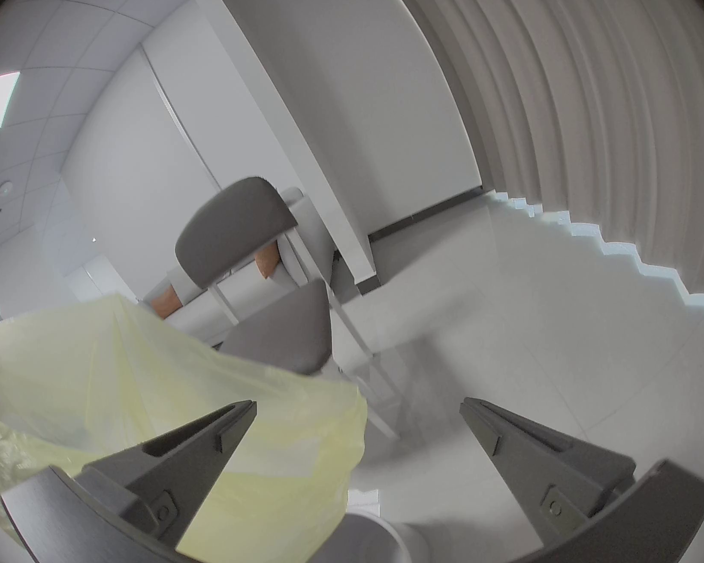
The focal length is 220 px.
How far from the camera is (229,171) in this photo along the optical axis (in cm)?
165.5

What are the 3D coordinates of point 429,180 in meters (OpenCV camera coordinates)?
(0.621, -0.825, 1.673)

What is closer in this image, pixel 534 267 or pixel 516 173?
pixel 534 267

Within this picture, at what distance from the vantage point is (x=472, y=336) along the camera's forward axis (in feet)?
2.423

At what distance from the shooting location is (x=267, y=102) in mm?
840

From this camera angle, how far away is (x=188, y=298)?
5.965 ft

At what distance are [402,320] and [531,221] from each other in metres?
1.022

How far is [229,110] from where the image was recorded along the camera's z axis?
1411 mm

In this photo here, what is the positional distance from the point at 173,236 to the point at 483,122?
284.3 cm

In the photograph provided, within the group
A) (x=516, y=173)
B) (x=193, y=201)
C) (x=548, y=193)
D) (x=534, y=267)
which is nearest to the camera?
(x=534, y=267)

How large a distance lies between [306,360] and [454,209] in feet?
6.014

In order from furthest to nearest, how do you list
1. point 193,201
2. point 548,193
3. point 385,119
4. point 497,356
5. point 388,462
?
1. point 193,201
2. point 385,119
3. point 548,193
4. point 497,356
5. point 388,462

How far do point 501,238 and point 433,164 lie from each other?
868mm

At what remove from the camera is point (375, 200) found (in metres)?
1.759

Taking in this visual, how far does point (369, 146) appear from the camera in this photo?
1.560 meters

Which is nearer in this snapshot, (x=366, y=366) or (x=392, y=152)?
(x=366, y=366)

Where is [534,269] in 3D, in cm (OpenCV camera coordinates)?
(81.1, -6.1, 82.0)

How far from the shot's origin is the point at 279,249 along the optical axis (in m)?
1.174

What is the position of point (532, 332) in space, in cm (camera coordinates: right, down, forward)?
(61.2, 16.7, 61.1)

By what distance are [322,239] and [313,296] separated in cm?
115.9

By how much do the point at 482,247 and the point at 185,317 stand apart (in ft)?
7.116

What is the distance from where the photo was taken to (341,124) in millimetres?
1482

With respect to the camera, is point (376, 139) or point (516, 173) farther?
point (376, 139)
